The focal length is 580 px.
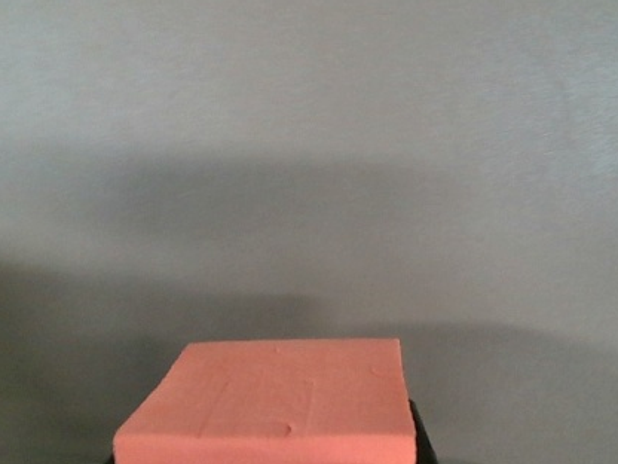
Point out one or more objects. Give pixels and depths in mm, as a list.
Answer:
- orange-red block (266,449): 113 mm

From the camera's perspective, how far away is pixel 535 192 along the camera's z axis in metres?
0.22

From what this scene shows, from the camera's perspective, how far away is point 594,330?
21.8 cm

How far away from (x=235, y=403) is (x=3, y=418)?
0.674 feet

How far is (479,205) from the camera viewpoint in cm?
22.0

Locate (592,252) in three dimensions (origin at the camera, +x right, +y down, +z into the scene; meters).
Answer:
(0.107, 0.008, 0.214)

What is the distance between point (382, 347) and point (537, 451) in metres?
0.11

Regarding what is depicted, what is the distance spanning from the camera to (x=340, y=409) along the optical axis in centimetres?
12.3

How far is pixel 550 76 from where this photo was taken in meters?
0.21

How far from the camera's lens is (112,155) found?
24.9cm

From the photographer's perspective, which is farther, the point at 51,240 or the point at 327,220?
the point at 51,240

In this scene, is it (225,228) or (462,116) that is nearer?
(462,116)

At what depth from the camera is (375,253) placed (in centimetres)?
23.1

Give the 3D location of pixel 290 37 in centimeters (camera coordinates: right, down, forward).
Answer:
(-0.7, -7.7, 22.6)

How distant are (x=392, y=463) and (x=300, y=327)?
0.428ft

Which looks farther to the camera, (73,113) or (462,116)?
(73,113)

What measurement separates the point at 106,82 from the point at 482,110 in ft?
0.51

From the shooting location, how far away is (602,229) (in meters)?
0.21
